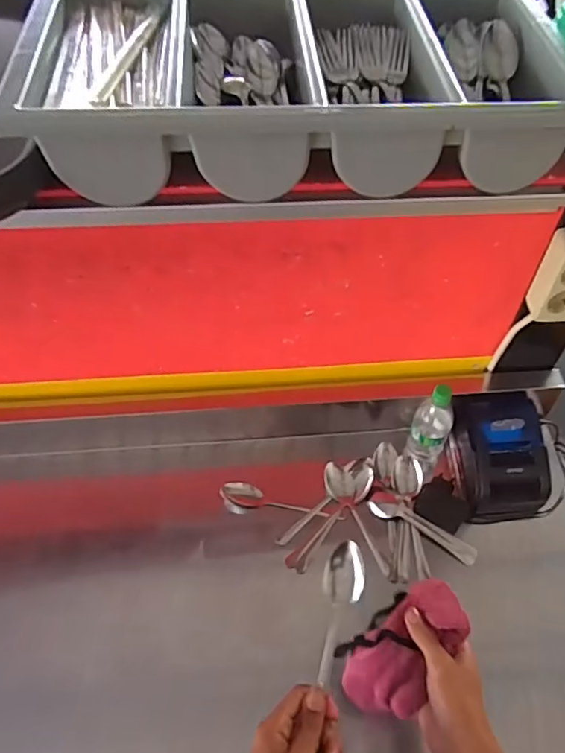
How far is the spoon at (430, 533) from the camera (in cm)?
79.0
